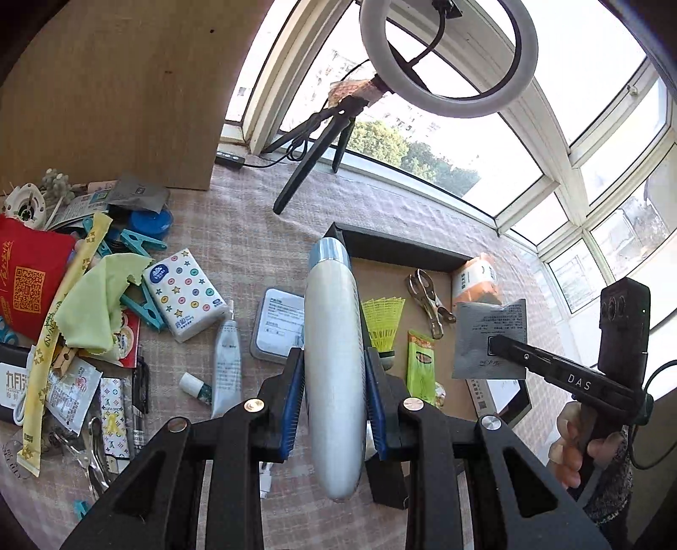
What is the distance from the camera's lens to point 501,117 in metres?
0.432

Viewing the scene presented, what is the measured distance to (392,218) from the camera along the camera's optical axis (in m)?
0.475

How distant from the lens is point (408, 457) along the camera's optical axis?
6.4cm

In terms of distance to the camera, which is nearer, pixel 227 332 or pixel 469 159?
pixel 227 332

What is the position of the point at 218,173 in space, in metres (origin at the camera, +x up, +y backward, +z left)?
(0.163, -0.323, 0.166)

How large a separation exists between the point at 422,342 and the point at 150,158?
42.7 centimetres

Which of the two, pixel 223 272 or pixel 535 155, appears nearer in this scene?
pixel 223 272

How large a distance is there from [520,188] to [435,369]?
2.590 ft

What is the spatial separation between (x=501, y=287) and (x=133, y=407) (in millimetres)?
776

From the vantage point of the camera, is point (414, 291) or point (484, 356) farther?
point (414, 291)

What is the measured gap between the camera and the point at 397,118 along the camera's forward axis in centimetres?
43.9

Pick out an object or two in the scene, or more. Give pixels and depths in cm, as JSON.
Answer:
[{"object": "white bottle", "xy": [334, 359], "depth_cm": 10.3}]

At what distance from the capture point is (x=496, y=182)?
0.662m

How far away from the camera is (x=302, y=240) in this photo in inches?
13.08

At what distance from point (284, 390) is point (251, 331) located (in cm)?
16.7

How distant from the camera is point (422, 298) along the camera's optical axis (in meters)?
0.370

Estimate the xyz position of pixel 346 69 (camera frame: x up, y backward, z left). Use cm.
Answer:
(36.2, -32.0, -2.1)

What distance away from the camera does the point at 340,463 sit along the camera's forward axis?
7.7cm
